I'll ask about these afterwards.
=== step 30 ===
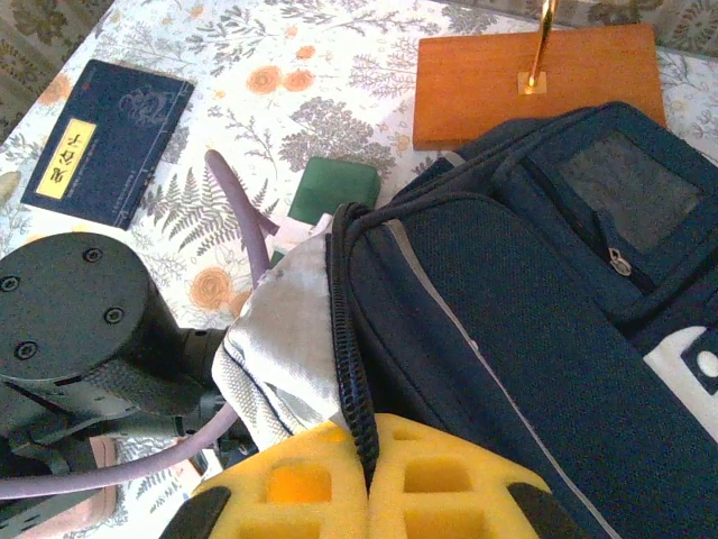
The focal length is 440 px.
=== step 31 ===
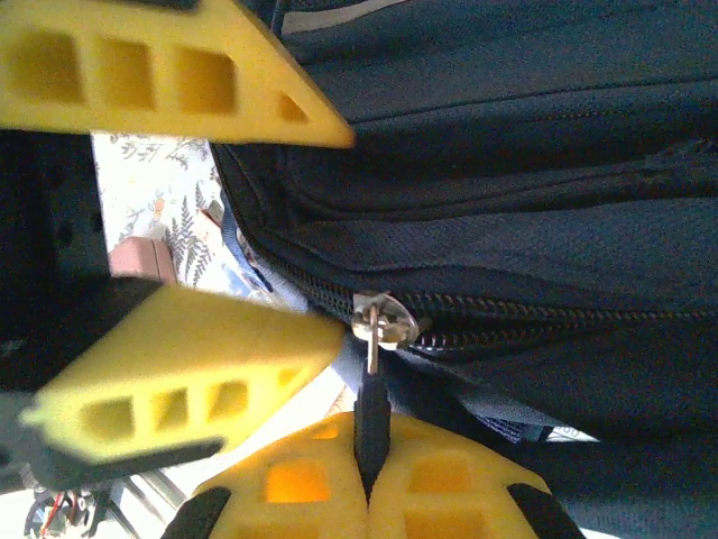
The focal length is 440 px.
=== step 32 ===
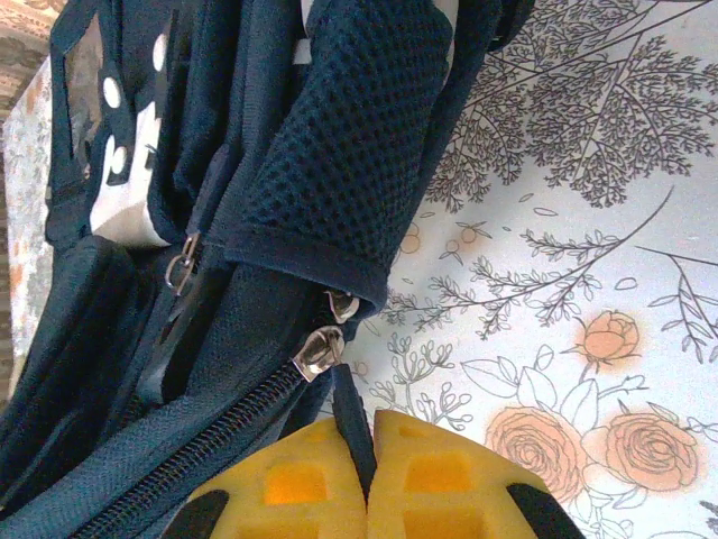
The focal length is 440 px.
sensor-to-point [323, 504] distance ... 60 mm
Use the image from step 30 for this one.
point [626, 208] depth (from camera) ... 310 mm
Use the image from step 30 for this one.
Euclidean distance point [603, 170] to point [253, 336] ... 307 mm
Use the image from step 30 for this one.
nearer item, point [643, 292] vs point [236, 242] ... point [643, 292]
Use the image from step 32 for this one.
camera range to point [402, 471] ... 68 mm
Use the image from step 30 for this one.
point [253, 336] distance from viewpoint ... 114 mm
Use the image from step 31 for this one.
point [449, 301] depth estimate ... 103 mm
